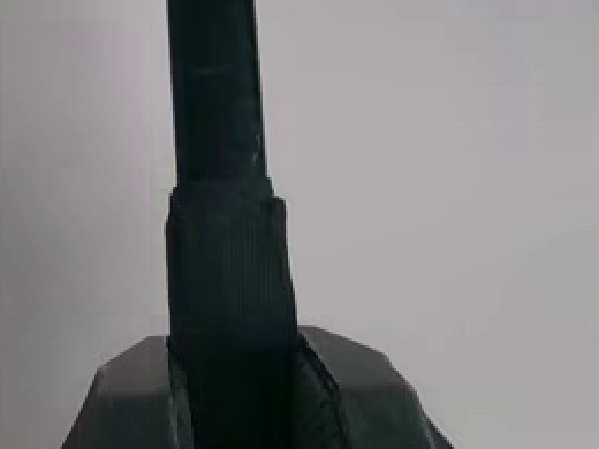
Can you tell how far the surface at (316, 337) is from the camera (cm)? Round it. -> approx. 9 cm
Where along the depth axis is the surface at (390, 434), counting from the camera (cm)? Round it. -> approx. 7 cm
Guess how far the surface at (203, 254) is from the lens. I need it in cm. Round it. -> approx. 9 cm
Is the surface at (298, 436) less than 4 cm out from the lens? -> no
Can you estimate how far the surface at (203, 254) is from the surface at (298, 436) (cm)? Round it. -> approx. 2 cm
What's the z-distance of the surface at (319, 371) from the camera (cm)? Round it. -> approx. 8 cm
